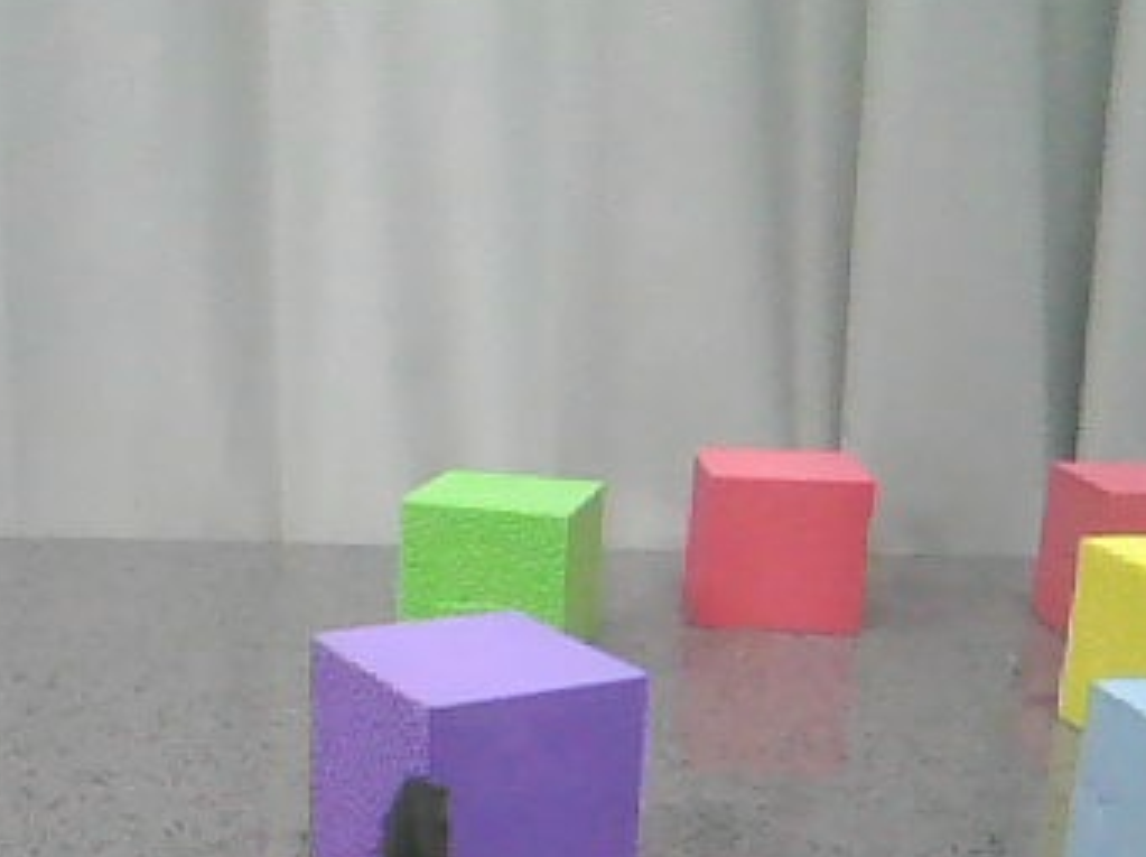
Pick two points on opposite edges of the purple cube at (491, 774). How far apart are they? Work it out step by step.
Actual size ≈ 8.0 cm
Endpoints: (314, 774), (640, 774)
Size in pixels = 640 − 314 = 326 px
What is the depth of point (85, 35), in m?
0.704
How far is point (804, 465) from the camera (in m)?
0.647
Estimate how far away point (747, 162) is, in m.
0.725
